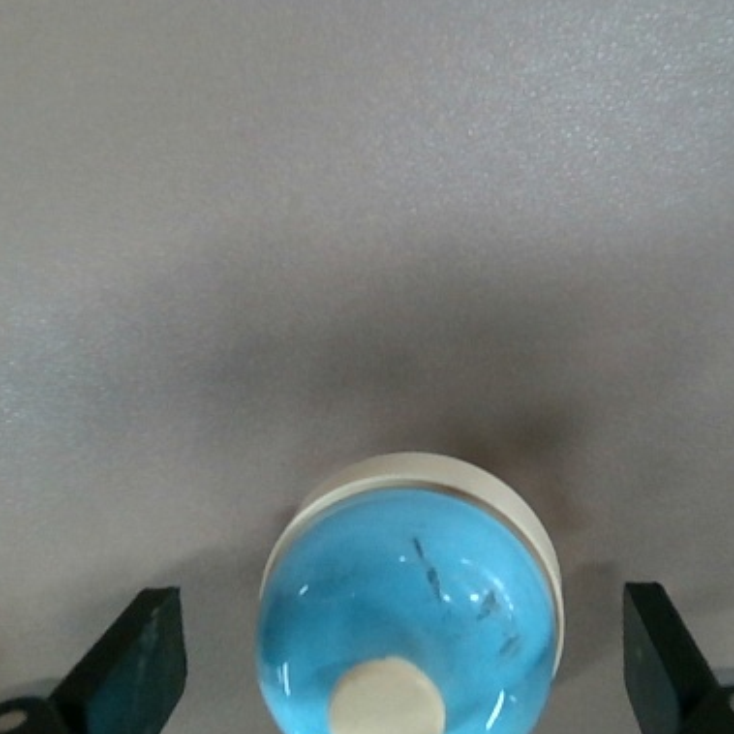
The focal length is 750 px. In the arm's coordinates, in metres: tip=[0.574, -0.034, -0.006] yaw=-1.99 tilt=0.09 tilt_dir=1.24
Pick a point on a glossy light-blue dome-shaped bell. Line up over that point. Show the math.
Glossy light-blue dome-shaped bell: at (411, 618)
Going straight down, the gripper lands at: (401, 599)
Error right in the picture: about 0.007 m
Error up in the picture: about 0.014 m (measured in the arm's xy plane; from this camera angle, the point appears below the landing spot)
Picture right, in the arm's axes = (cos(yaw), sin(yaw)) = (cos(-1.99), sin(-1.99)) = (-0.407, -0.913)
Picture up, in the arm's axes = (-sin(yaw), cos(yaw)) = (0.913, -0.407)
Move = error right * picture right + error up * picture up = 0.007 * (-0.407, -0.913) + 0.014 * (0.913, -0.407) = (0.010, -0.012) m
Target = tip + move = (0.574, -0.034) + (0.010, -0.012) = (0.584, -0.046) m
Distance to move = sqrt(0.010^2 + (-0.012)^2) = 0.016 m
Lined up before moving (within 0.02 m)? 0.016 < 0.02, so yes
